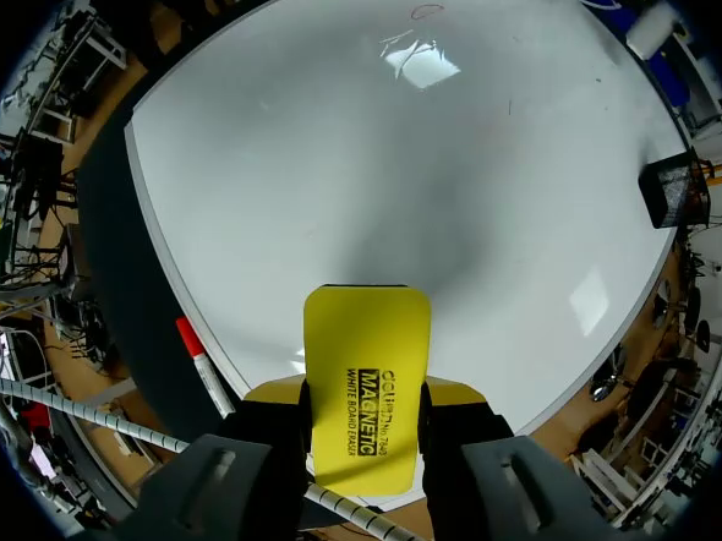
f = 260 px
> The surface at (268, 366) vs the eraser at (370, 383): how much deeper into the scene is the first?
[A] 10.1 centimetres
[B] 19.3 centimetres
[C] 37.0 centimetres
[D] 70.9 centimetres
[A]
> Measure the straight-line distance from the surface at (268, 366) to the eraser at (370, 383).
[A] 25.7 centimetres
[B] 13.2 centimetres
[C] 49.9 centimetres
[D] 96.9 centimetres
[B]
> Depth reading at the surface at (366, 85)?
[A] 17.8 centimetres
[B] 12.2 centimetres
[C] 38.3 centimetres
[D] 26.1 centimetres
[A]
